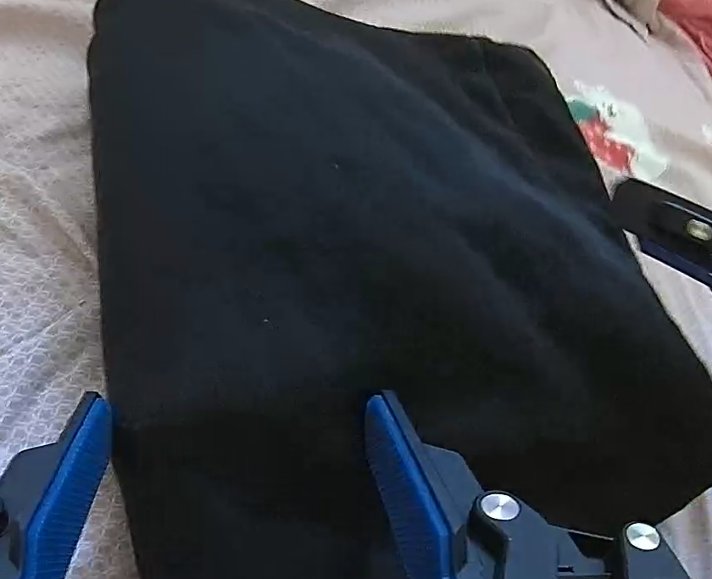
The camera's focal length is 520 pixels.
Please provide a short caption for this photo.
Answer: Robot gripper above black fabric on a bed
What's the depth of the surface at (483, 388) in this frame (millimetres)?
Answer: 129 mm
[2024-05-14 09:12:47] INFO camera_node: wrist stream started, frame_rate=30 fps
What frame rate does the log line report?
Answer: 30 fps
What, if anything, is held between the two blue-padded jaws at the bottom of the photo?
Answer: Nothing appears to be gripped
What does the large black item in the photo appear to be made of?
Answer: It appears to be made of a soft woven or knitted fabric.
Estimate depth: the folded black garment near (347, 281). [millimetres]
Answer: 125 mm
